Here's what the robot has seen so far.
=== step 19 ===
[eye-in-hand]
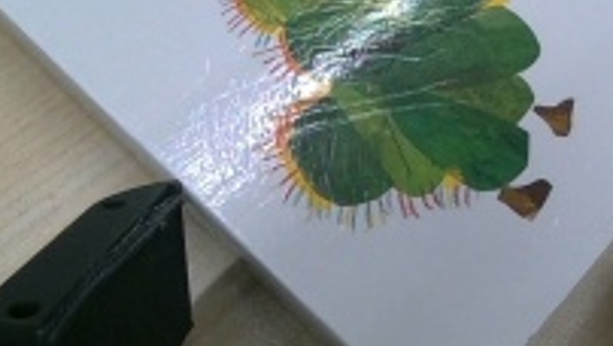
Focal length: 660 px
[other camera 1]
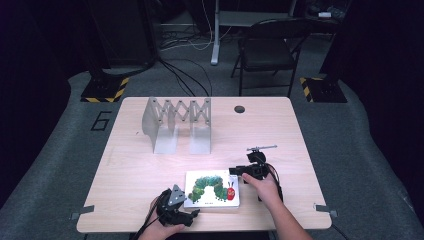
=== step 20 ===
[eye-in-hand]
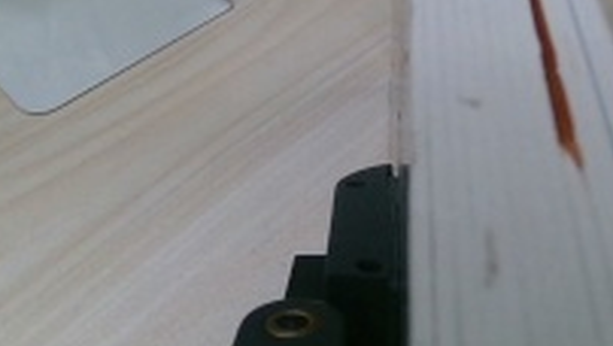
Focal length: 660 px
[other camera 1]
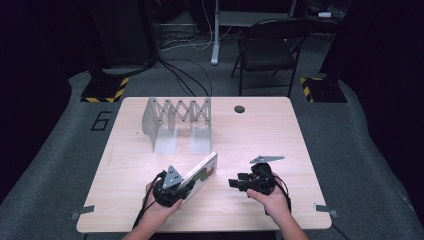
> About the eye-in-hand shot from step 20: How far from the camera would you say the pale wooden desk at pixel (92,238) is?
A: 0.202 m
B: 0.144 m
A
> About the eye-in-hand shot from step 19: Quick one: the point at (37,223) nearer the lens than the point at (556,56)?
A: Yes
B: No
B
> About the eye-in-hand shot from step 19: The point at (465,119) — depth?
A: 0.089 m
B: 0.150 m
A
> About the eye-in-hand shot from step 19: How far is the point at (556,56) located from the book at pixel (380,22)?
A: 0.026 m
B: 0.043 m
A
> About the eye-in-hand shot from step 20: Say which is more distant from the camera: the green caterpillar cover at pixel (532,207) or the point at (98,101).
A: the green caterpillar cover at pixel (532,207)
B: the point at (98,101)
B
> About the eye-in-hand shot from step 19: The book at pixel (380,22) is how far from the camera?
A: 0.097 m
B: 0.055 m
A
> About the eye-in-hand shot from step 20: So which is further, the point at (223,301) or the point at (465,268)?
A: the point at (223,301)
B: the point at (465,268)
A
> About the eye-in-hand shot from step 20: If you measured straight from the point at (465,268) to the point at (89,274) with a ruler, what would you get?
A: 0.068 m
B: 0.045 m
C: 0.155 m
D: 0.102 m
C
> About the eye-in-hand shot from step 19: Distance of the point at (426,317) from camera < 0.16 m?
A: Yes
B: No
A
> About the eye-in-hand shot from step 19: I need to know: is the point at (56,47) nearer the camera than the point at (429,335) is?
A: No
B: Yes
A
